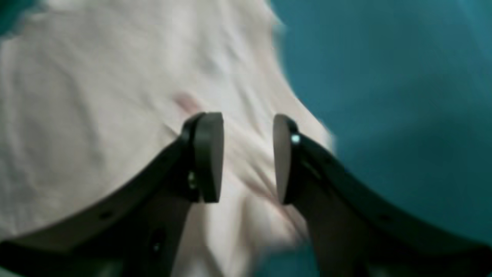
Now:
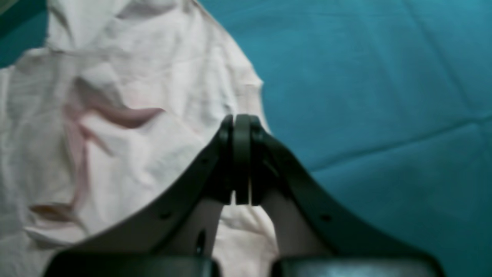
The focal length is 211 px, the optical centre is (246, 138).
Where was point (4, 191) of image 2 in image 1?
[17, 160]
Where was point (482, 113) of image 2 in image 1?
out of view
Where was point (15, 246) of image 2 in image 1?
[34, 212]
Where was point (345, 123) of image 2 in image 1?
[381, 51]
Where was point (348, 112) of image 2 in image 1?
[386, 35]
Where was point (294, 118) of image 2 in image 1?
[311, 52]
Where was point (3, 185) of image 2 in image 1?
[15, 155]
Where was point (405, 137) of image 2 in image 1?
[471, 62]
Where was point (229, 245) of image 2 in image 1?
[236, 208]
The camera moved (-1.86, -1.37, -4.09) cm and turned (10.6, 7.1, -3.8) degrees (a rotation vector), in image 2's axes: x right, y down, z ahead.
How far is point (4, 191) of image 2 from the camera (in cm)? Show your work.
In image 1: (17, 160)
Lens distortion: too large to triangulate
Depth by eye ≈ 25.4 cm
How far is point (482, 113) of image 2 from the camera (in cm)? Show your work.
In image 1: out of view, so can't triangulate
Depth by eye ≈ 21.5 cm
